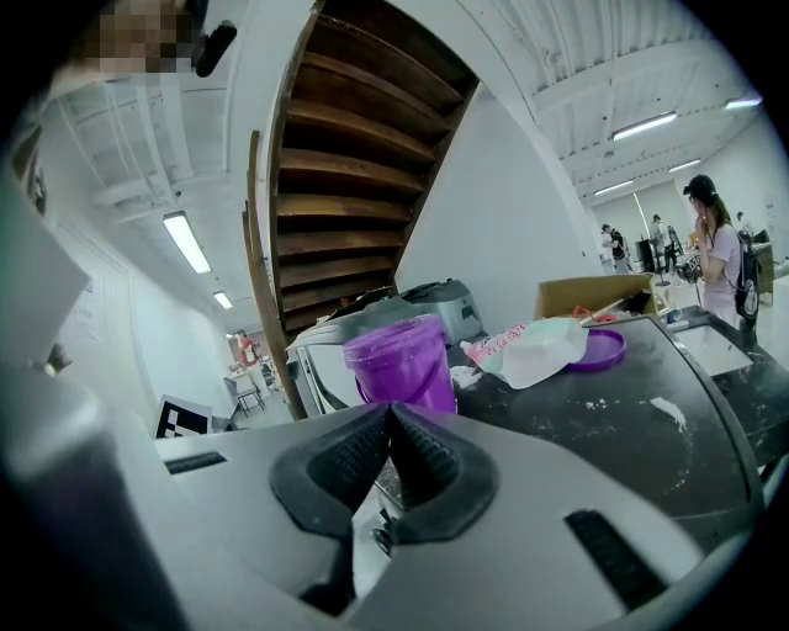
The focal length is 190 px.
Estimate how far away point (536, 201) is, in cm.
95.2
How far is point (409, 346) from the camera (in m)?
0.230
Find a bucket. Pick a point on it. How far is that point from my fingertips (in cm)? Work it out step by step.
Where the fingertips would meet: at (384, 400), depth ~ 10.7 cm
Bucket: at (398, 362), depth ~ 22.8 cm
Forward = object depth - fingertip depth = 22.8 - 10.7 = 12.1 cm
Right of the fingertips ~ 1.0 cm
Down from the fingertips ~ 0.9 cm
Straight-line distance = sqrt(forward**2 + right**2 + down**2) = sqrt(12.1**2 + 1.0**2 + 0.9**2) = 12.2 cm
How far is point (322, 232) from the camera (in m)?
1.296
